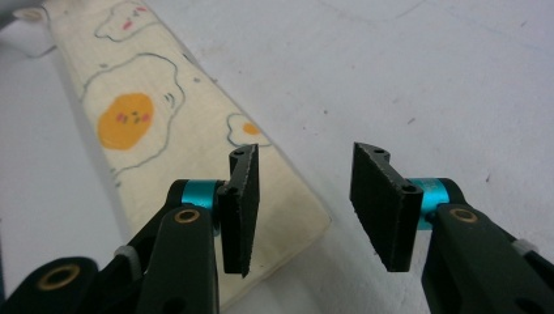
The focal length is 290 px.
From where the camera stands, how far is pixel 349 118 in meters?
0.149

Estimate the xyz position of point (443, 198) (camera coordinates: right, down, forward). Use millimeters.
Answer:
(43, 11, 73)

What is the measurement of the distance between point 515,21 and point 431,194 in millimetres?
146

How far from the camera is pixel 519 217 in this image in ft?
0.362

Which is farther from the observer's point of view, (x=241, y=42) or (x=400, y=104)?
(x=241, y=42)

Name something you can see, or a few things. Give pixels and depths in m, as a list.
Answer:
- cloth (170, 131): 0.168 m

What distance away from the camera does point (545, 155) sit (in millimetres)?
119

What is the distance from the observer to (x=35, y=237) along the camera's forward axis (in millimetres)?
162

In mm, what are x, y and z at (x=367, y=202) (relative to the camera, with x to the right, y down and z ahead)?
(28, 14, 87)

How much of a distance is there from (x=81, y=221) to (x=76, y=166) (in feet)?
0.135

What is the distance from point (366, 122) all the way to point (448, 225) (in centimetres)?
9.1

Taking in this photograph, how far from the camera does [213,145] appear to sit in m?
0.155

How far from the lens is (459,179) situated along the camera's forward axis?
12.2 centimetres

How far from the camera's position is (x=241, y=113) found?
16.5 centimetres

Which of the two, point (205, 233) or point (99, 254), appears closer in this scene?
point (205, 233)

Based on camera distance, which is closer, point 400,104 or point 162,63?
point 400,104

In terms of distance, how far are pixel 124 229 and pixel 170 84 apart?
0.095 metres

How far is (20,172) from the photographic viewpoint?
7.50 inches
